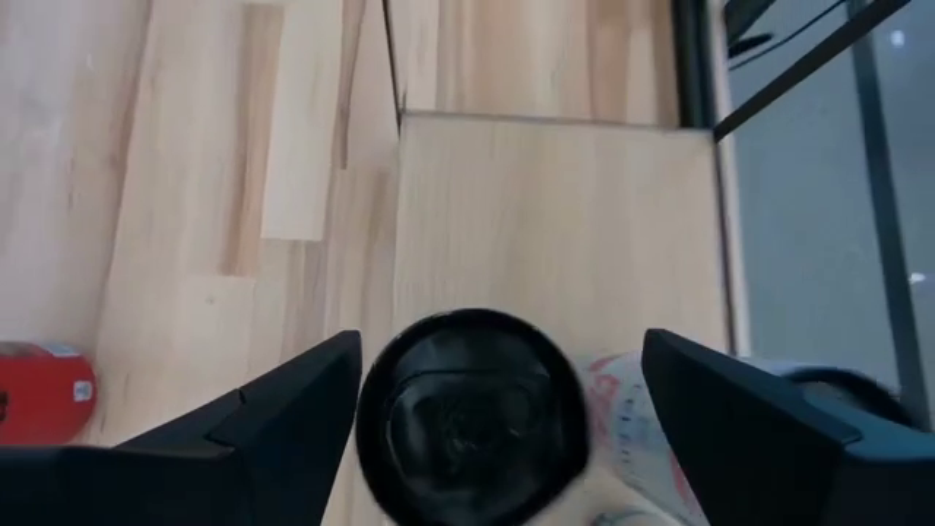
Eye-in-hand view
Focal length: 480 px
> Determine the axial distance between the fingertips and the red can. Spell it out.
Twelve centimetres
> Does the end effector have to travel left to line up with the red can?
Yes
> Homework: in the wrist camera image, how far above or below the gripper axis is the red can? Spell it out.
Down: nine centimetres
